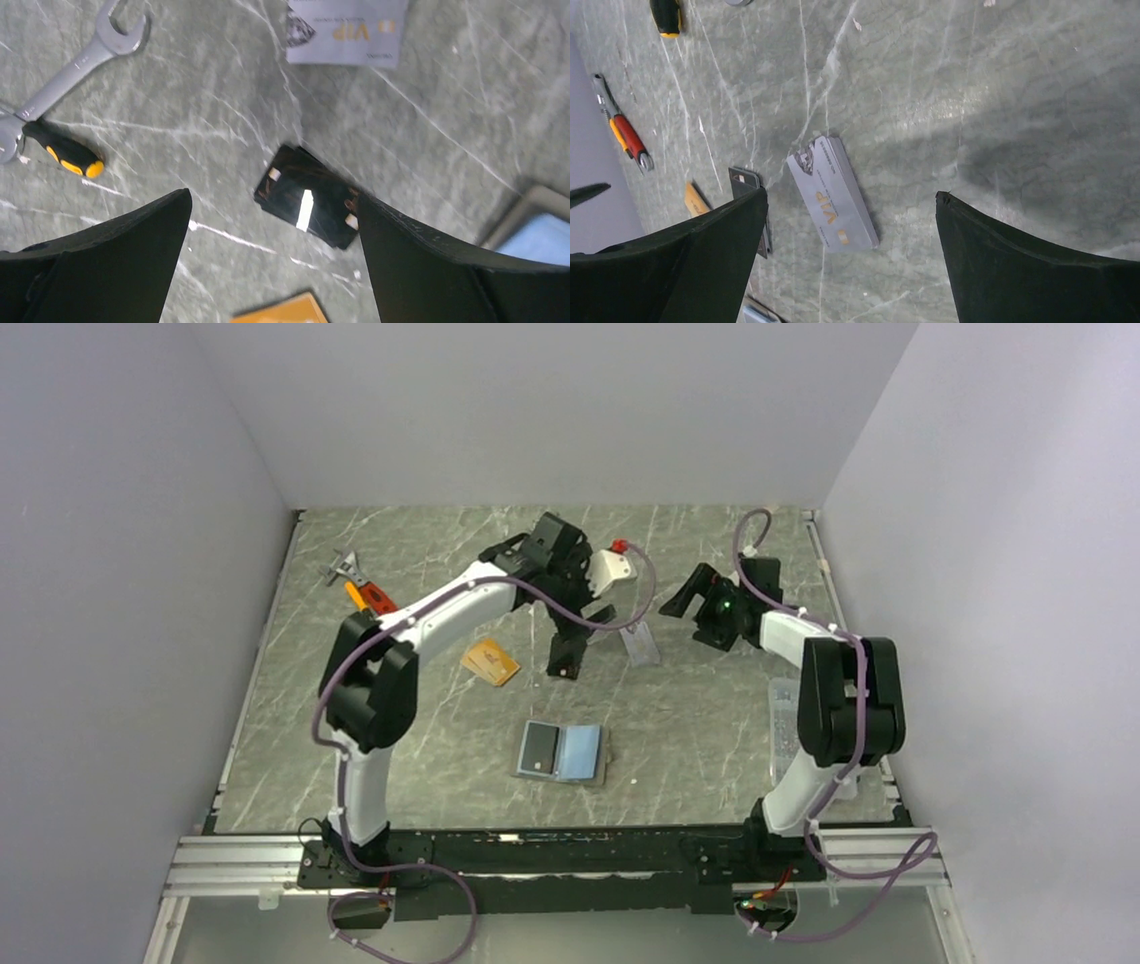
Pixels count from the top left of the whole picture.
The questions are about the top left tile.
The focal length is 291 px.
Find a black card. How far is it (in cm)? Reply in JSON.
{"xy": [307, 196], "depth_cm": 25.1}
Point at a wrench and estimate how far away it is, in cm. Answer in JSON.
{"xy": [81, 64], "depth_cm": 26.5}
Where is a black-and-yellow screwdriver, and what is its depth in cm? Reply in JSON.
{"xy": [68, 152], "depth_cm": 26.5}
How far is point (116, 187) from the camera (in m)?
0.289
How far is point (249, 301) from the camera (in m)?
0.285
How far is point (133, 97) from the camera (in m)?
0.270
